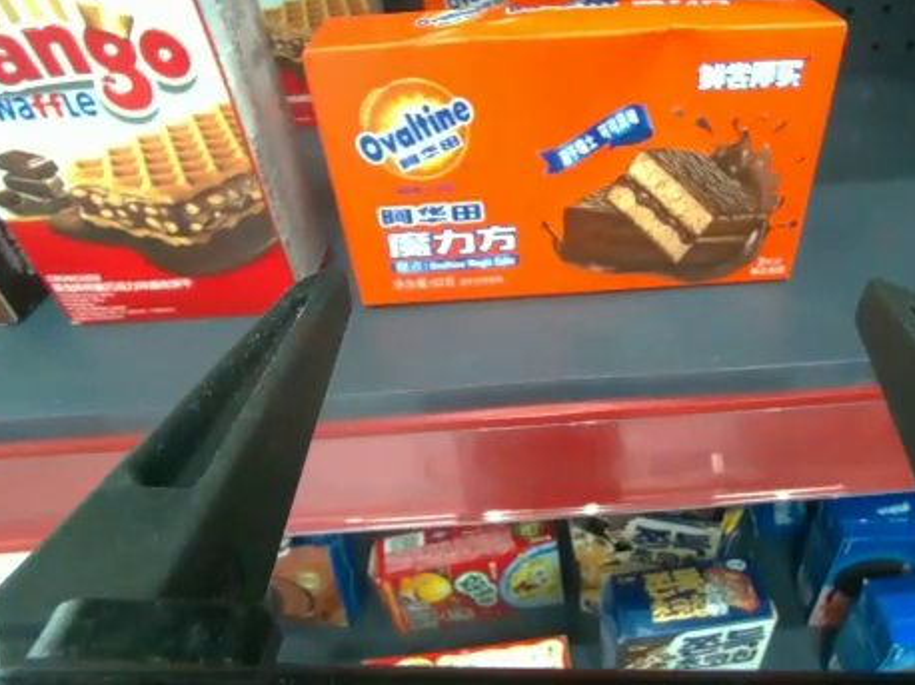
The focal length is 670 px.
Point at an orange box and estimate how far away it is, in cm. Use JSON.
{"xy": [572, 146], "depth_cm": 21.2}
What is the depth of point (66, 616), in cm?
6.3
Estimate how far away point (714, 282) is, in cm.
25.0
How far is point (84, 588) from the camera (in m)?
0.067
